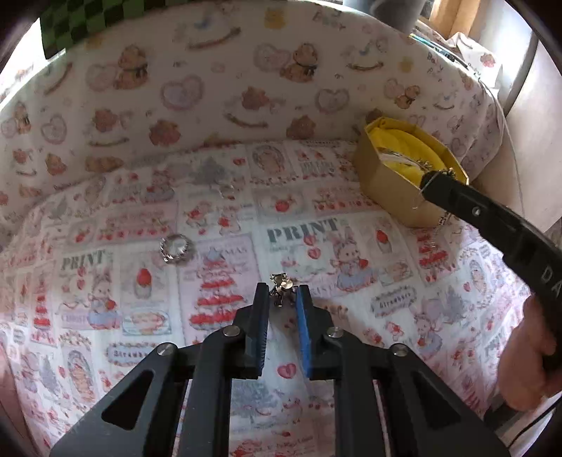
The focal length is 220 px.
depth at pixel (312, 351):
7.4 cm
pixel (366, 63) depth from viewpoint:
13.7 cm
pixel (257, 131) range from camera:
19.0 cm
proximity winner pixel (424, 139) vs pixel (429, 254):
Pixel (429, 254)
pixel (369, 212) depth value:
17.3 cm
